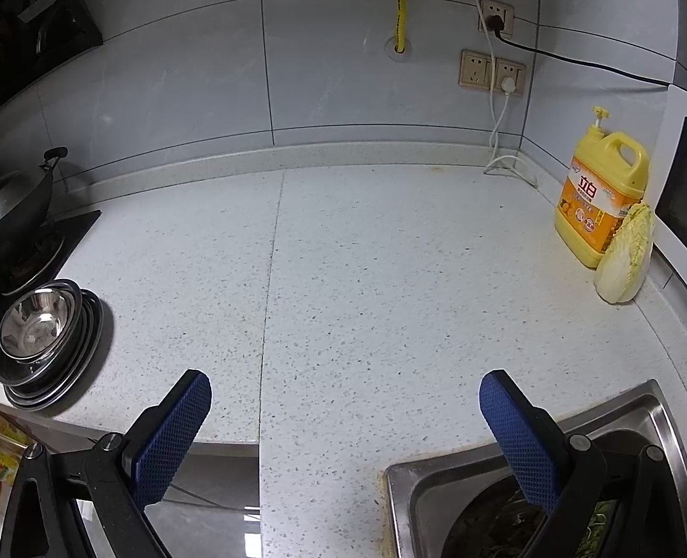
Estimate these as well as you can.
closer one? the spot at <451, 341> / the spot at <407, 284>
The spot at <451, 341> sits closer.
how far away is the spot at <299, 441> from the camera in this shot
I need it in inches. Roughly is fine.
10 in or so.
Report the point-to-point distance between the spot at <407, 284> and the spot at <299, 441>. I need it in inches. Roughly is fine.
approx 9 in
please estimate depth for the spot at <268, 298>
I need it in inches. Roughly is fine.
Approximately 15 in.
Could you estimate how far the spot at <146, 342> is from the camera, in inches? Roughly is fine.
That's 13 in.
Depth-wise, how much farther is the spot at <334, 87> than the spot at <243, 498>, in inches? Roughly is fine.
13 in.
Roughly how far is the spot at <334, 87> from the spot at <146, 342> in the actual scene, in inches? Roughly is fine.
Just about 21 in.
